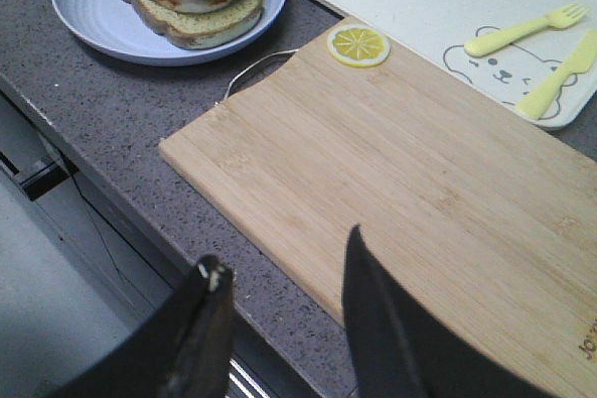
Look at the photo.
The blue plate seen at column 94, row 13 sits 45 centimetres from the gripper's fingertips.
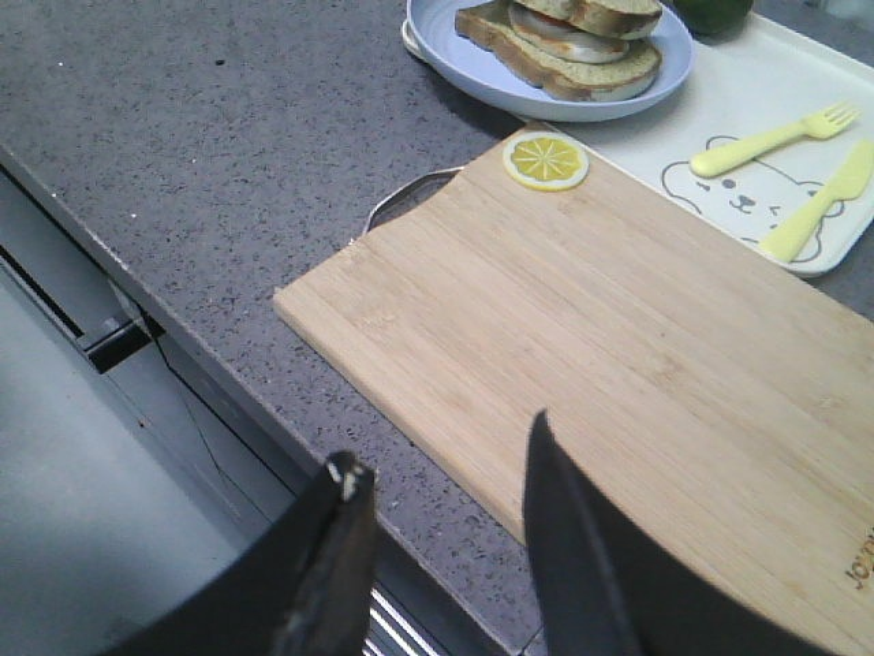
The sandwich seen at column 575, row 48 sits 45 centimetres from the gripper's fingertips.
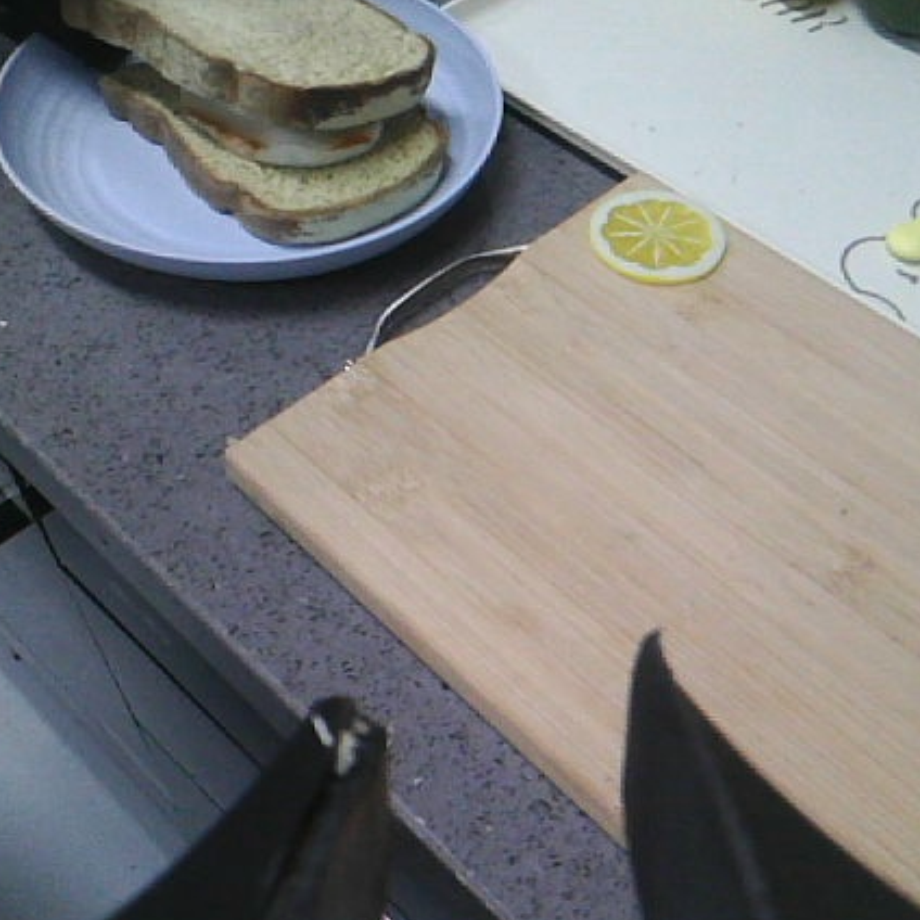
The sandwich seen at column 280, row 90 sits 37 centimetres from the gripper's fingertips.
